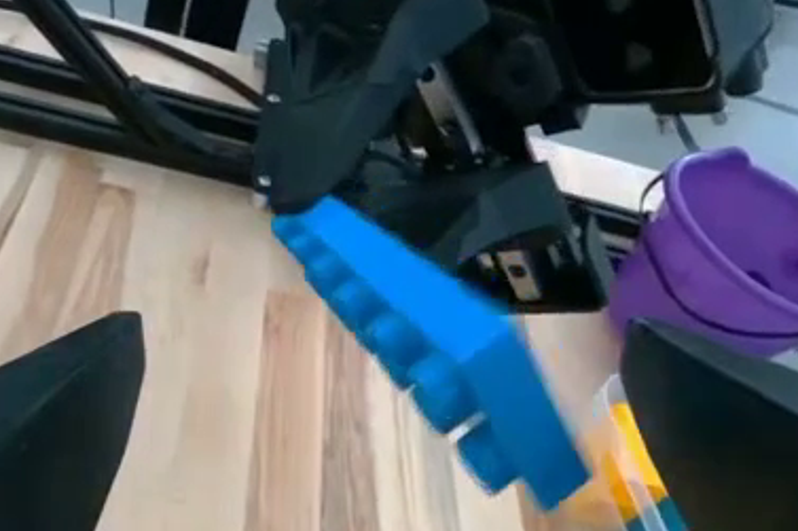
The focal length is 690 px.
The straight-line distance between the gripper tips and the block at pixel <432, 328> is 1.8 cm.
